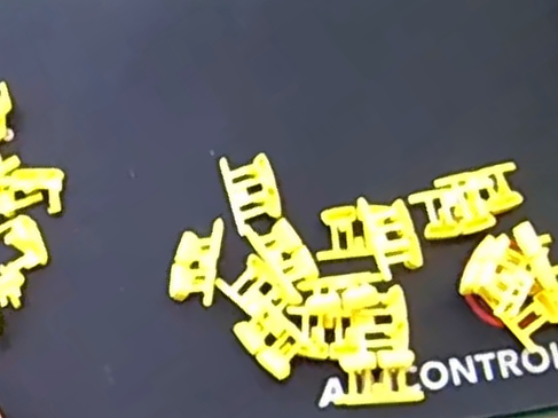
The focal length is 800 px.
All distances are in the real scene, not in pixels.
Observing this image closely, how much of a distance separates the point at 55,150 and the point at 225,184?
98 millimetres

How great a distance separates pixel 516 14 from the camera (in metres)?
0.47

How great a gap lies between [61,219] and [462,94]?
25.5 cm

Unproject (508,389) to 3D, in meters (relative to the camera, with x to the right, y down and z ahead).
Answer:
(0.116, 0.092, 0.403)

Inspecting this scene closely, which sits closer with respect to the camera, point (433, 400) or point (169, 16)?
point (433, 400)

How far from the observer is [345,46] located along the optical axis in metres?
0.50

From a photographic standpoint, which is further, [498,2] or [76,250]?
[498,2]

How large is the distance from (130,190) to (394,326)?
162 millimetres

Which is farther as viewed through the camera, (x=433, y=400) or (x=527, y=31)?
(x=527, y=31)

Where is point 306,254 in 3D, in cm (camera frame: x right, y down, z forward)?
(1.4, 2.5, 42.2)

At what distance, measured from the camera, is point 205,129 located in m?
0.46

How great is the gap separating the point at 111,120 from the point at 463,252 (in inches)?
8.19

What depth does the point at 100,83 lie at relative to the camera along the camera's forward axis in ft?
1.51

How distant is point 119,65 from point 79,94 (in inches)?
1.11

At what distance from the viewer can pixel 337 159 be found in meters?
0.52

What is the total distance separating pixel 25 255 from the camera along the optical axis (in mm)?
422

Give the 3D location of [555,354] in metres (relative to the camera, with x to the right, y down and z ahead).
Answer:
(0.141, 0.075, 0.409)

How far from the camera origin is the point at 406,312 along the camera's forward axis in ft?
1.33

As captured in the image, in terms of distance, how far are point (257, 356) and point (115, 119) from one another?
15.9cm

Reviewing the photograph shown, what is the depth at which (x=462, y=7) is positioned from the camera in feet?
1.59

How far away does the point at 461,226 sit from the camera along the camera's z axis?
42.4 cm
